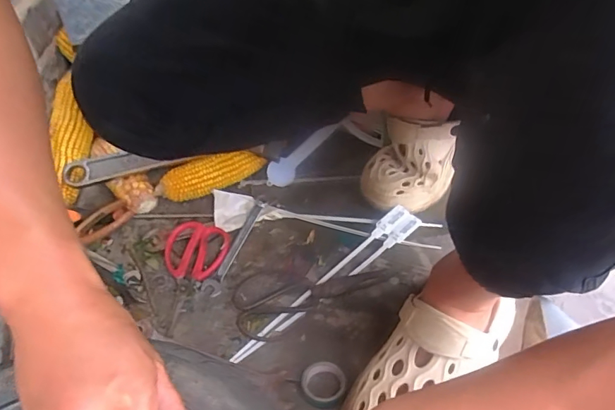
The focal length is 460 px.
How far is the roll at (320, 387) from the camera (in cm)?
49.7
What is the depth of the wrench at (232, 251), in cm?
61.7
